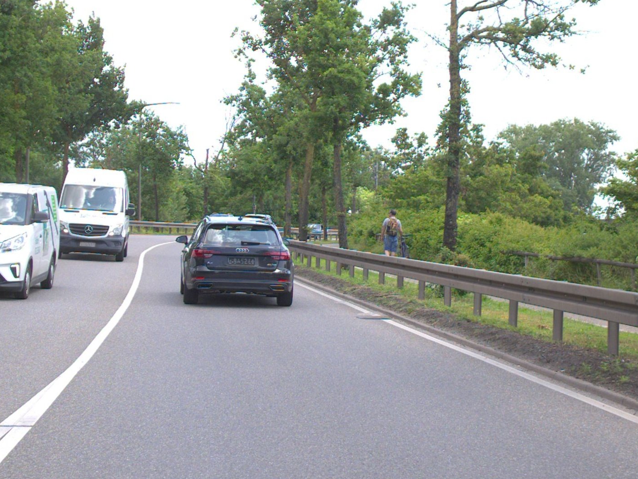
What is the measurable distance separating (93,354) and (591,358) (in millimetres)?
5009

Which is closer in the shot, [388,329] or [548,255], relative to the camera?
[388,329]

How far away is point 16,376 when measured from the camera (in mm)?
13706

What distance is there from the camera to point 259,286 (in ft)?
78.2

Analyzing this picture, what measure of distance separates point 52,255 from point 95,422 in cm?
1526

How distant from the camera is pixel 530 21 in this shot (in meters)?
26.2

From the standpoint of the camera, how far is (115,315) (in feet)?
69.6

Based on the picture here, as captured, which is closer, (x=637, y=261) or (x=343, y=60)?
(x=637, y=261)

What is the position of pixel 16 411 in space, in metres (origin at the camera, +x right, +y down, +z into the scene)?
(-2.22, 1.26, 11.36)

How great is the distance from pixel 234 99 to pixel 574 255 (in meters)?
41.9

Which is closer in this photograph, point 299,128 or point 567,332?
point 567,332

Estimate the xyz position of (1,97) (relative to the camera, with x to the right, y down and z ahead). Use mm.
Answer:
(-9816, -4362, 47658)

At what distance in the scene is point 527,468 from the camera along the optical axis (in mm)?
9364

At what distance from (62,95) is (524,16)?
1458 inches

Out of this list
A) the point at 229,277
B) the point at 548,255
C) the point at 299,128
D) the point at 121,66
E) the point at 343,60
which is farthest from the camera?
the point at 121,66

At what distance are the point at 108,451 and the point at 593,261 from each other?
21.8 meters

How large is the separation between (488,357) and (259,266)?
7.69 metres

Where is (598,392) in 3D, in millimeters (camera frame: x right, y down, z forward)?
(2414, 1308, 13515)

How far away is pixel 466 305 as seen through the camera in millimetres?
23510

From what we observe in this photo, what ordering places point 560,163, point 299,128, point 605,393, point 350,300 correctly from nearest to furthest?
1. point 605,393
2. point 350,300
3. point 299,128
4. point 560,163

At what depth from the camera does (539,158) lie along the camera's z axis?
68.1 m

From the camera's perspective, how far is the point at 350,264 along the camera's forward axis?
1393 inches

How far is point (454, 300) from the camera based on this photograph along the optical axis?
81.0 ft
